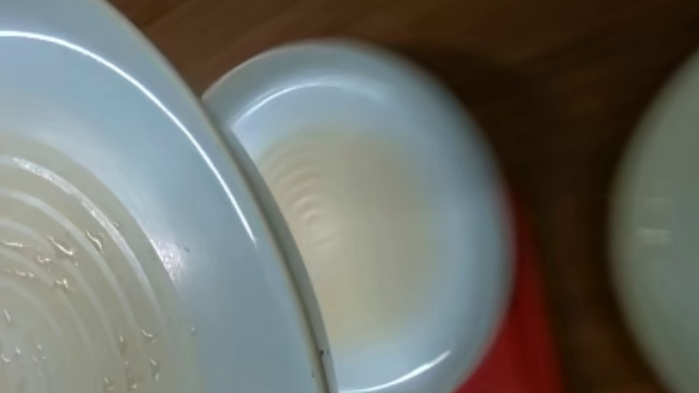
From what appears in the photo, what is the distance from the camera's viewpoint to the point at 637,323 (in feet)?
0.748

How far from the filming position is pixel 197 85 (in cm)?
34.2

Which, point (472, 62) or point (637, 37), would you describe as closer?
point (637, 37)

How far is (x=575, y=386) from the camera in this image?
0.236 metres

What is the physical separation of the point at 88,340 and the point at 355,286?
168 mm

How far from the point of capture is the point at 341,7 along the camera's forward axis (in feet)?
0.991

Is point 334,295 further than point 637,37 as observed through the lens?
Yes

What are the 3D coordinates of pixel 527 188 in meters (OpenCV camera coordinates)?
(0.079, -0.003, 0.252)

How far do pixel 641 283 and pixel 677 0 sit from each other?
0.116 m

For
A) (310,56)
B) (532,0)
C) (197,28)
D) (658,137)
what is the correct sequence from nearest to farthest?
(658,137) → (532,0) → (310,56) → (197,28)

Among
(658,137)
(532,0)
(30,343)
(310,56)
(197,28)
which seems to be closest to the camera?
(30,343)

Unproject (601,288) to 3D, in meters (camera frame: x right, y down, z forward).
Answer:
(0.106, 0.039, 0.235)

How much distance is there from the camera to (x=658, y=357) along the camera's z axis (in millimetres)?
223

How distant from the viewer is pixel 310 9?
31.0cm

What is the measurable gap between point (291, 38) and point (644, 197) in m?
0.195

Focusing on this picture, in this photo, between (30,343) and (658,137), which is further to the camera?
(658,137)

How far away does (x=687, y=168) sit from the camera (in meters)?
0.225

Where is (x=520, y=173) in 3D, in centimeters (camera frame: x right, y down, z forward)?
(7.7, -1.0, 25.4)

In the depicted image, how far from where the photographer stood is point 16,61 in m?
0.120

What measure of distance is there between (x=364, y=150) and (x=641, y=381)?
157 millimetres

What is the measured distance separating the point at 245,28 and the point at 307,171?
10.1 cm

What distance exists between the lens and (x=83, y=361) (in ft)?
0.401
